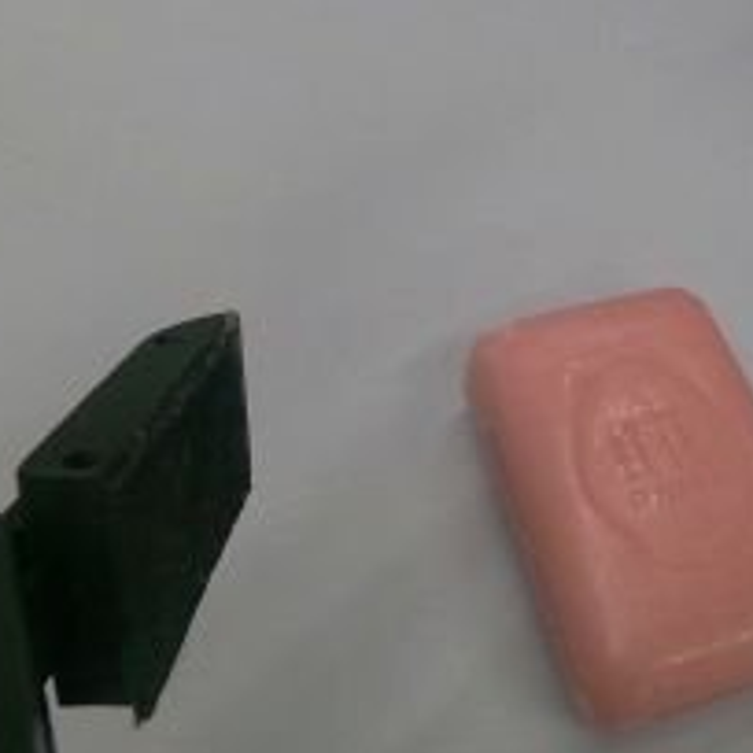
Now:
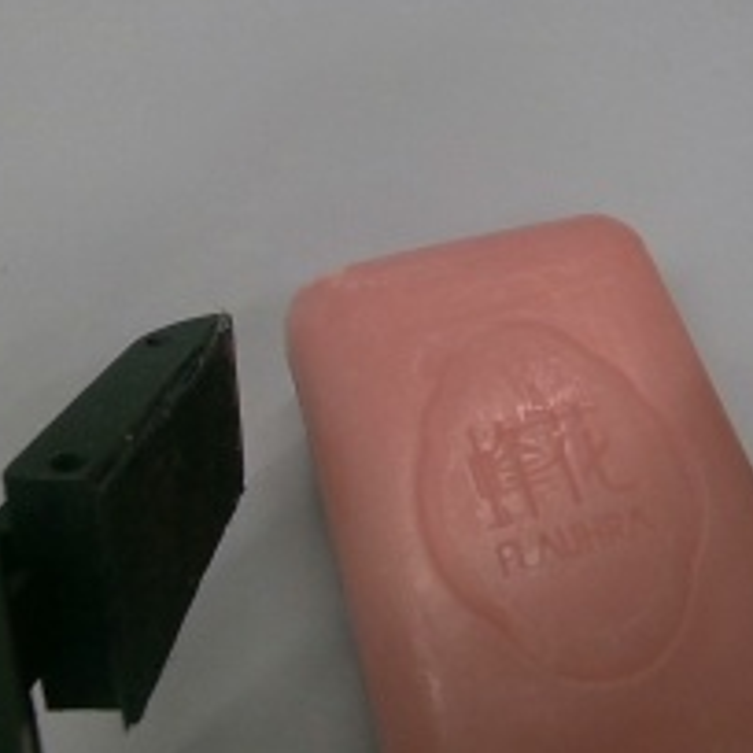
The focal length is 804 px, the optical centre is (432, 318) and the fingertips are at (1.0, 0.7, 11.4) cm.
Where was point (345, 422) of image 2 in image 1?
[522, 420]
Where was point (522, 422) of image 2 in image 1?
[638, 419]
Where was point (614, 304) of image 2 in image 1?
[691, 345]
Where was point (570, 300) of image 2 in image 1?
[662, 342]
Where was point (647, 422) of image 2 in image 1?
[718, 420]
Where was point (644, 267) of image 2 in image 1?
[708, 322]
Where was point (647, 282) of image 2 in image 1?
[711, 331]
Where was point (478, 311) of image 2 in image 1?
[603, 349]
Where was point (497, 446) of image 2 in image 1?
[624, 433]
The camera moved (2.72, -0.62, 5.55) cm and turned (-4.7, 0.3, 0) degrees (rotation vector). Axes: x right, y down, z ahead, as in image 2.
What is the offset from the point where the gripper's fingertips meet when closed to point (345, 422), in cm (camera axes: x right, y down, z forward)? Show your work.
Same point in image 1: (522, 420)
Lens distortion: small
With the camera's turn undone = (522, 420) rotated by (4.7, -0.3, 0) degrees = (517, 353)
Parallax in x = 517 − 345 = 172 px
Pixels from centre = 517 − 432 = 85 px
Depth = (focal length × move right − pixels from centre × move ahead) / parallax = (804 × 2.72 − 85 × 5.55) / 172 = (2186.88 − 471.75) / 172 = 1715.13 / 172 = 10.0 cm
Right of the camera = (x − centre x) × depth / focal length = (345 − 432) × 10.0 / 804 = -1.1 cm
Down from the camera = (y − centre y) × depth / focal length = (422 − 318) × 10.0 / 804 = 1.3 cm
Offset = (right, down, depth) − fingertips = (-1.1, 1.3, 10.0) − (1.0, 0.7, 11.4) = (-2.1, 0.6, -1.4) cm
If I closed now, would that point be between the fingertips? maybe
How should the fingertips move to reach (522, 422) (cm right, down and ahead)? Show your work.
Same point in image 1: (638, 419)
Lens distortion: small
With the camera's turn undone = (638, 419) rotated by (4.7, -0.3, 0) degrees = (632, 352)
Parallax in x = 632 − 522 = 110 px
Pixels from centre = 632 − 432 = 200 px
Depth = (focal length × move right − pixels from centre × move ahead) / parallax = (804 × 2.72 − 200 × 5.55) / 110 = (2186.88 − 1110) / 110 = 1076.88 / 110 = 9.8 cm
Right of the camera = (x − centre x) × depth / focal length = (522 − 432) × 9.8 / 804 = 1.1 cm
Down from the camera = (y − centre y) × depth / focal length = (422 − 318) × 9.8 / 804 = 1.3 cm
Offset = (right, down, depth) − fingertips = (1.1, 1.3, 9.8) − (1.0, 0.7, 11.4) = (0.1, 0.6, -1.6) cm
If I closed now, would that point be between the fingertips? yes
